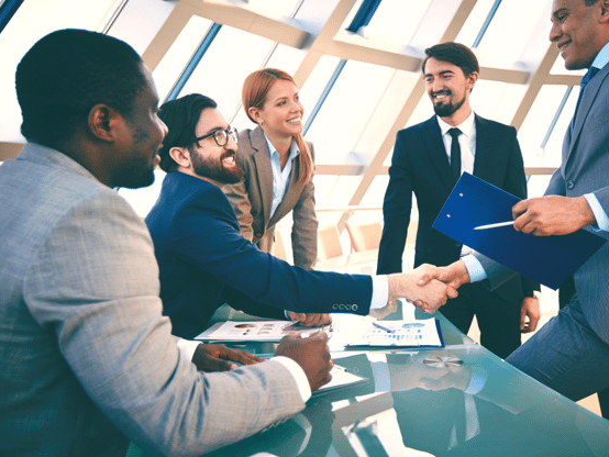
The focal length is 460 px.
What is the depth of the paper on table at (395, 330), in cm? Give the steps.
Opposite edges: (346, 342), (443, 341)
True size across the line of sight ≈ 28.4 cm
Size in the image = √((443 - 346)² + (342 - 341)²) = 97 px
Depth = focal length · true size / size in the image = 460 · 28.4 / 97 = 134.7 cm
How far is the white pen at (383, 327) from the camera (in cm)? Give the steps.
Opposite edges: (372, 323), (394, 332)
True size across the line of sight ≈ 7.6 cm
Size in the image = √((394 - 372)² + (332 - 323)²) = 24 px
Depth = focal length · true size / size in the image = 460 · 7.6 / 24 = 145.7 cm
